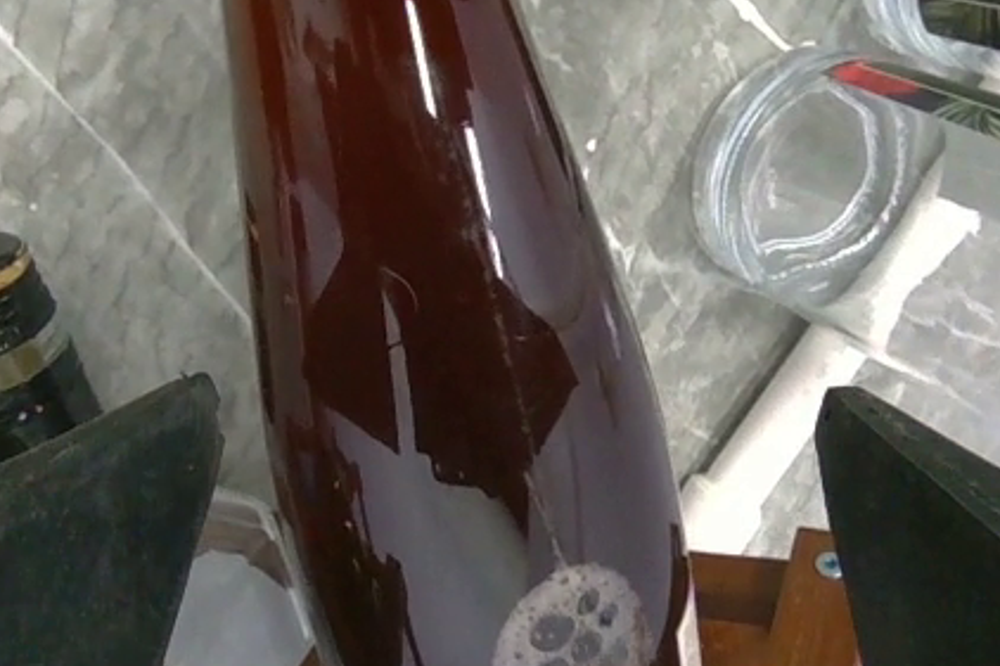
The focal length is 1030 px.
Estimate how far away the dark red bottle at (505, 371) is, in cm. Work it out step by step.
True size ≈ 6.2 cm
Edge pixels: (268, 424), (639, 342)
Size in the image = √((639 − 268)² + (424 − 342)²) = 380 px
Distance = focal length × true size / size in the image = 1030 × 6.2 / 380 = 16.8 cm
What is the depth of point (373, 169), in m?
0.145
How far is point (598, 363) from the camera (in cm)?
16.6
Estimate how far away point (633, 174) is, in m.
0.364
